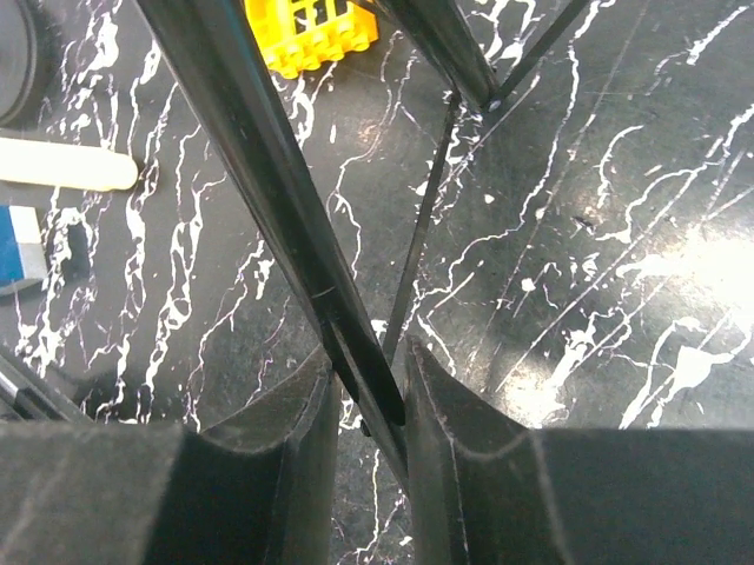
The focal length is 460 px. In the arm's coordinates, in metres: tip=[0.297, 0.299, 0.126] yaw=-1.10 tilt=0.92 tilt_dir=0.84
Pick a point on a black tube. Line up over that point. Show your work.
Black tube: at (205, 38)
Spot straight below the gripper: (463, 319)
Error right in the picture: about 0.016 m, after correcting for the viewing angle (in raw pixels, the point is left of the landing spot)
Error up in the picture: about 0.056 m
Picture right, in the arm's axes = (cos(yaw), sin(yaw)) = (cos(-1.10), sin(-1.10)) = (0.454, -0.891)
Picture up, in the arm's axes = (-sin(yaw), cos(yaw)) = (0.891, 0.454)
Move = error right * picture right + error up * picture up = 0.016 * (0.454, -0.891) + 0.056 * (0.891, 0.454) = (0.057, 0.011) m
New position = tip + move = (0.297, 0.299) + (0.057, 0.011) = (0.354, 0.310) m
Length of the move = sqrt(0.057^2 + 0.011^2) = 0.058 m
Lined up to begin with (within 0.02 m)? 0.058 >= 0.02, so no
